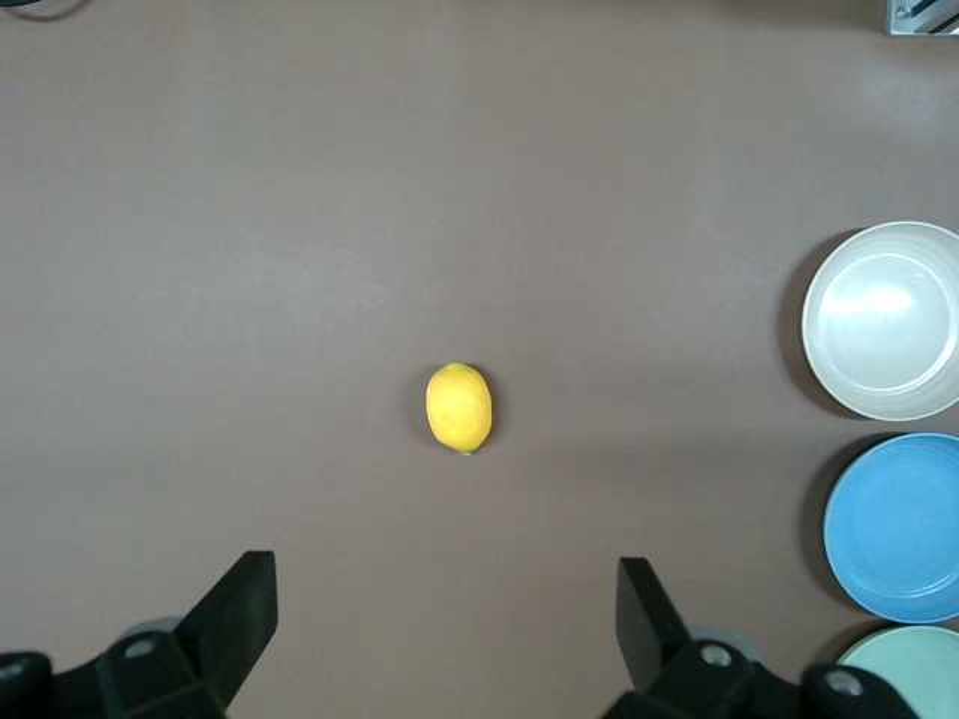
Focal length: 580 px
the lemon est. width = 6.1 cm
the blue plate @ (x=890, y=531) z-depth = 60.1 cm
